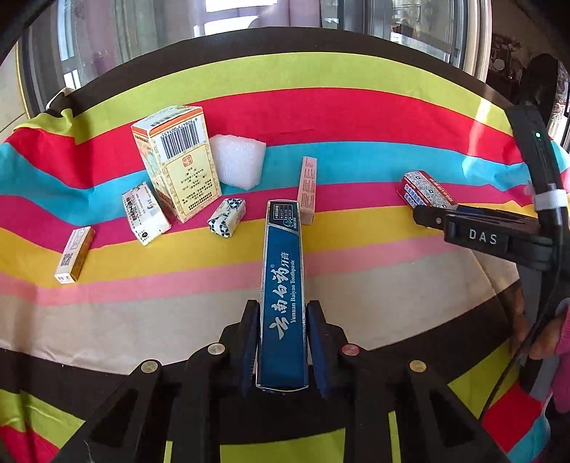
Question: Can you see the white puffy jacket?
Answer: nope

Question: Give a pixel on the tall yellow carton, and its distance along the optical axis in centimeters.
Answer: [178, 163], 17.0 cm

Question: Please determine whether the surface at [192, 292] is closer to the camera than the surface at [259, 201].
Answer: yep

